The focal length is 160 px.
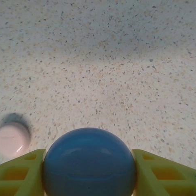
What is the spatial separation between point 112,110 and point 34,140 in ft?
0.397

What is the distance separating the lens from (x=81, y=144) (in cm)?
7.3

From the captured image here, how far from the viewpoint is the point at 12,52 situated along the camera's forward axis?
0.229 metres

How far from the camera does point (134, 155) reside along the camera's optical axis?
0.274 feet

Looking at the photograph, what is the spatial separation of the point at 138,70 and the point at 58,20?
0.133m

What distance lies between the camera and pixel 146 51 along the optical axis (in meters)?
0.215

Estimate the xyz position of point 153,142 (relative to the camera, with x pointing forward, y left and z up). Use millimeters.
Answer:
(214, -72, -59)

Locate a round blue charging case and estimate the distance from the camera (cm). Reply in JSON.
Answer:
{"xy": [89, 163], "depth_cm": 7.3}

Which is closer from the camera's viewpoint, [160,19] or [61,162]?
[61,162]

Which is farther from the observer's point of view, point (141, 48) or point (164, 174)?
point (141, 48)

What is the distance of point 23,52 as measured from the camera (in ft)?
0.748

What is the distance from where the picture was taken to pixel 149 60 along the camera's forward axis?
214 mm

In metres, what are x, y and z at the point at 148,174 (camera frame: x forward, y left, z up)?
(0.064, -0.020, -0.031)

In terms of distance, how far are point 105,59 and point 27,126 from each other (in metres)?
0.148

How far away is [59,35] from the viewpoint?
8.81 inches

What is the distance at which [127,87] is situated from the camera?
0.217m

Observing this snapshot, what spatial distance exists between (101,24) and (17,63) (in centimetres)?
13.3
